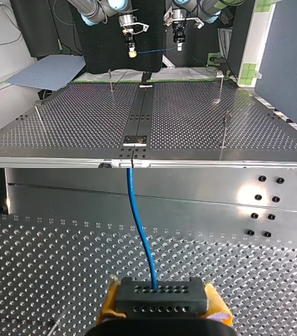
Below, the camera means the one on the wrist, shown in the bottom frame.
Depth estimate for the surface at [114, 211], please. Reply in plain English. The image puts the surface at [114, 211] at a depth of 43.3 centimetres.
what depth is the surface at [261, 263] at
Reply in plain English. The surface at [261, 263] lies at roughly 45.4 centimetres from the camera.
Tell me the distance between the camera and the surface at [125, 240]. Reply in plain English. The camera is separated from the surface at [125, 240] by 44.7 centimetres.
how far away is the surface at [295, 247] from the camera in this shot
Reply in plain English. Measured from the camera, the surface at [295, 247] is 44.1 centimetres away.
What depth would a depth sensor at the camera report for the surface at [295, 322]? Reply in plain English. The range from the camera to the surface at [295, 322] is 48.5 centimetres.
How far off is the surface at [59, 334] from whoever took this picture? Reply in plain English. In this image, the depth of the surface at [59, 334] is roughly 50.5 centimetres.
